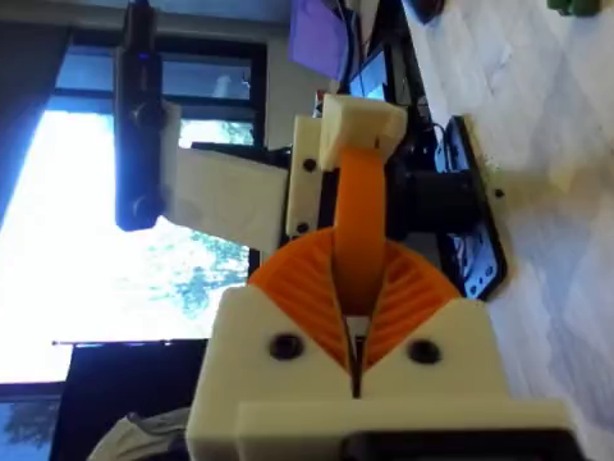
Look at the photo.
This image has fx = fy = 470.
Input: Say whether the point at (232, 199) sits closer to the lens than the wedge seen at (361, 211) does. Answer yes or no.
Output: No
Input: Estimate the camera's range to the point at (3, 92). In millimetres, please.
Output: Roughly 2925 mm
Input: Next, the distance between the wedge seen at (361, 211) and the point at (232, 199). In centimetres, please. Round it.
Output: Roughly 15 cm
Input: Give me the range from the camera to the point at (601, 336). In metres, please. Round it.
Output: Roughly 0.28 m
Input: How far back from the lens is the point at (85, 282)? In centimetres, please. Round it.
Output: Roughly 260 cm
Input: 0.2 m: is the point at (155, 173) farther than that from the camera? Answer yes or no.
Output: Yes
